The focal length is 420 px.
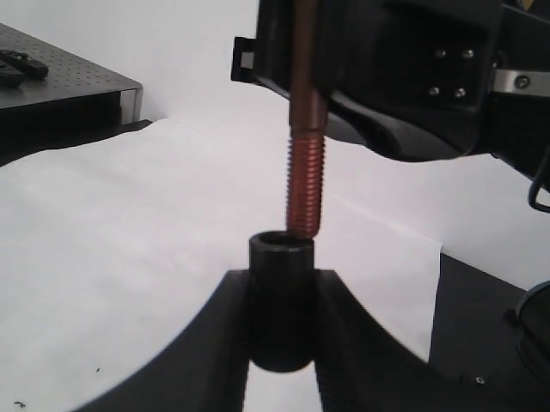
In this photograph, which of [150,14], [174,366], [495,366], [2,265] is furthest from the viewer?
[150,14]

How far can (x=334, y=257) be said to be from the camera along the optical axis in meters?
0.591

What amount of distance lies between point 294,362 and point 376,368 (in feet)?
0.134

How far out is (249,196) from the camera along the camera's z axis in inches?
26.66

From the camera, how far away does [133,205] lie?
0.569m

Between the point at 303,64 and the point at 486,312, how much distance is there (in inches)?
23.32

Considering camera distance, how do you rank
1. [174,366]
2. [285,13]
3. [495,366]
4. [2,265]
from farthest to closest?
[495,366] > [2,265] > [285,13] > [174,366]

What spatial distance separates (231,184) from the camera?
69.7 cm

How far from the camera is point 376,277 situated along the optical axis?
57.8 centimetres

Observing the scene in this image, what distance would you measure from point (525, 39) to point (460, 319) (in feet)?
1.649

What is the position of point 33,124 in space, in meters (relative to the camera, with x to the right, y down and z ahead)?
(-0.370, -0.098, 0.657)

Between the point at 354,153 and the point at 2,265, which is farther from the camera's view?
the point at 354,153

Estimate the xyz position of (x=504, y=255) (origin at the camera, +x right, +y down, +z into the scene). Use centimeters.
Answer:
(36.3, 10.7, 67.8)

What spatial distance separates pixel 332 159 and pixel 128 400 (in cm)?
69.8

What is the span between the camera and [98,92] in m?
0.757

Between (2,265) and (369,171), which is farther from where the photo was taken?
(369,171)

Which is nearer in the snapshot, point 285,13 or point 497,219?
point 285,13

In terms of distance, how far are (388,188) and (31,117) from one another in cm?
57.5

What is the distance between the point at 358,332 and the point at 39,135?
2.337 feet

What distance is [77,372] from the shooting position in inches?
13.65

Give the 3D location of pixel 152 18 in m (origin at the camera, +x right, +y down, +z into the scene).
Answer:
(-0.226, -0.311, 0.785)

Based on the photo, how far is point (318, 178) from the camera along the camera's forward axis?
102mm

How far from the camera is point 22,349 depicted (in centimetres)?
35.1
